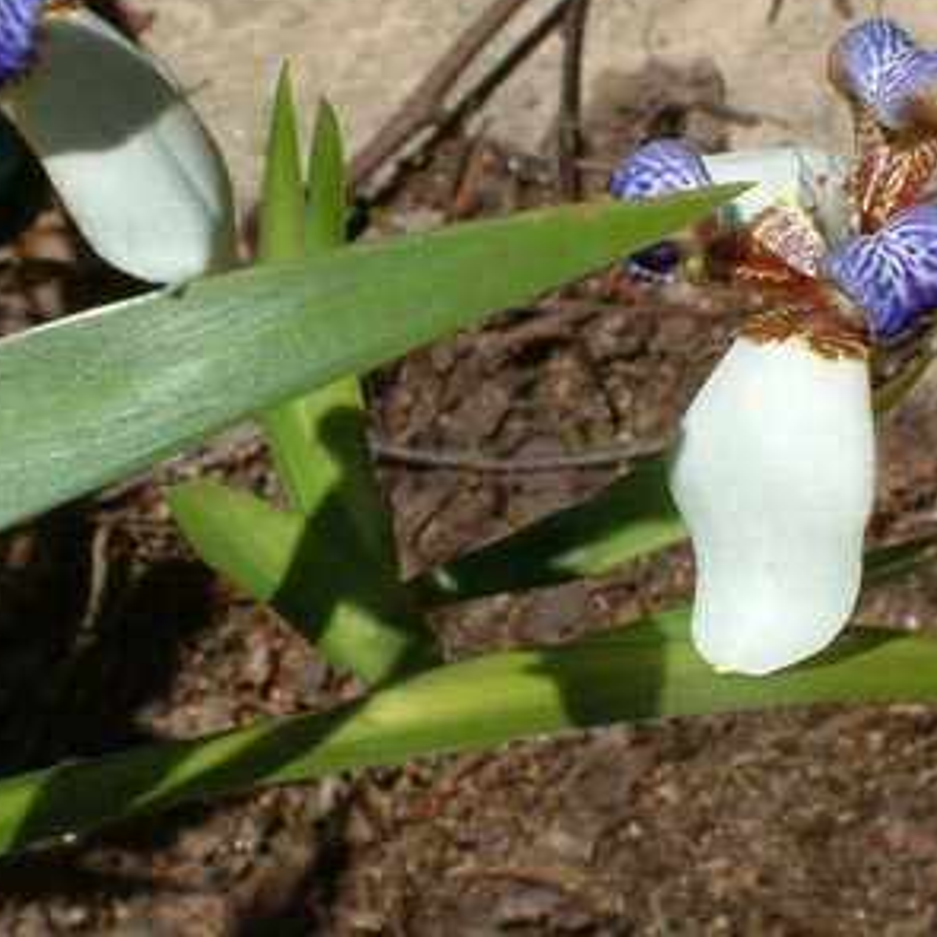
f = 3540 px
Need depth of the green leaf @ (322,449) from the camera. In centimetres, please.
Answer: Maybe 48 centimetres.
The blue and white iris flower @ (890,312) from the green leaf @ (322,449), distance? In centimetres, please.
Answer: It comes to 9 centimetres.
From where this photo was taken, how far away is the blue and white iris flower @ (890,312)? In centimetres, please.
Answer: The depth is 44 centimetres.
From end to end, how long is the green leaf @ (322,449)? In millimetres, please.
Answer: Looks like 82 millimetres.
